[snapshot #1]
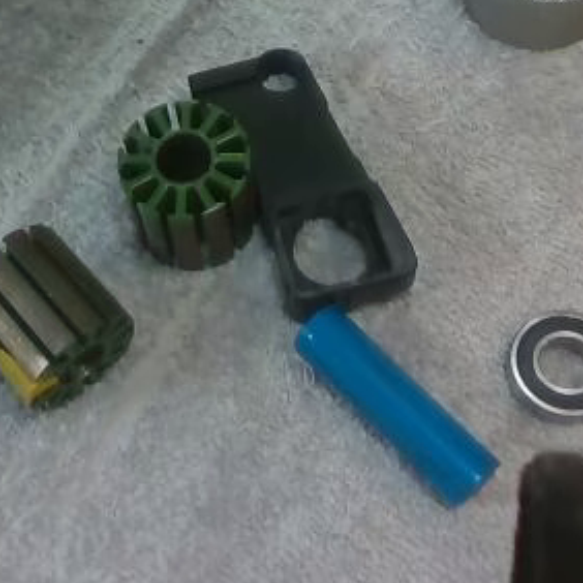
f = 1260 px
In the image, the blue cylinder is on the right.
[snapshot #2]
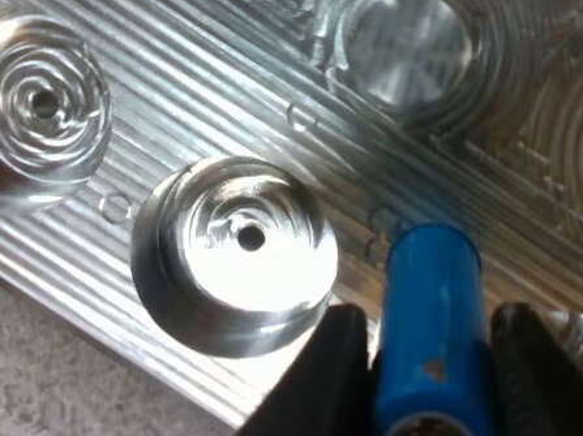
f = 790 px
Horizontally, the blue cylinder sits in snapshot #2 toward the right.
